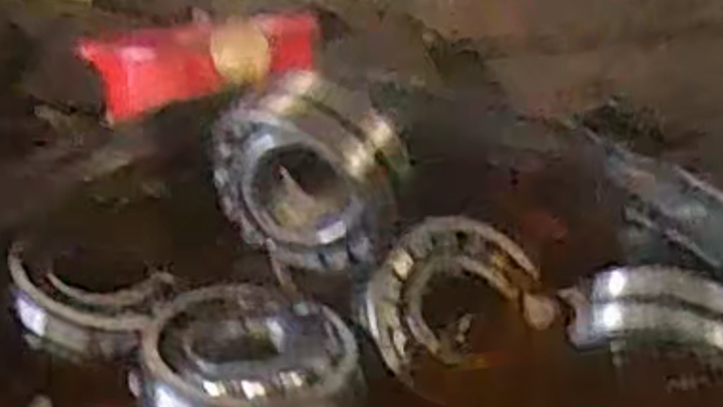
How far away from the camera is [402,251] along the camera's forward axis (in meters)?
0.673

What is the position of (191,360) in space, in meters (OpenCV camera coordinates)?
(-0.089, 0.082, 0.613)

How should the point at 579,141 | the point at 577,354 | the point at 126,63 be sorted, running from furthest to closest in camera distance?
the point at 126,63 → the point at 579,141 → the point at 577,354

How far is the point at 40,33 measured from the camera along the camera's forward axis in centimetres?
114.3

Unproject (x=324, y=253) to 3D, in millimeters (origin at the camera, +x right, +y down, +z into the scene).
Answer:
(-21, 29, 667)

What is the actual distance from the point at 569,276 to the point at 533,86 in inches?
20.12

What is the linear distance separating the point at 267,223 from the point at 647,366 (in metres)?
0.221

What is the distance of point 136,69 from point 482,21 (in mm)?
552

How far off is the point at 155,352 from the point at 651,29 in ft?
2.752

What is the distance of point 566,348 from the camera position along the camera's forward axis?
656 mm

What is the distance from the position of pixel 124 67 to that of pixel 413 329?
0.332 m

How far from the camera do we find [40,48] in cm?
114.0

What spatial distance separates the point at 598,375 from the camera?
64.0 centimetres

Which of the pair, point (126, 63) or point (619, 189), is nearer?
point (619, 189)

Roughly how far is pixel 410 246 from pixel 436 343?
0.060m

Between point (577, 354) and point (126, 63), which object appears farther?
point (126, 63)

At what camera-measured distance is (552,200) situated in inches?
28.21

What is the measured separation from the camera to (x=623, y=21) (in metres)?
1.297

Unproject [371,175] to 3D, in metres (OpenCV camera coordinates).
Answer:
(0.005, -0.015, 0.626)

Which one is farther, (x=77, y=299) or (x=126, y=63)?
(x=126, y=63)

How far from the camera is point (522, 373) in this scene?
644mm

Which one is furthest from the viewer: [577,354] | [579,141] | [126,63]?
[126,63]

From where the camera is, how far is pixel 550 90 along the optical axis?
3.902 ft
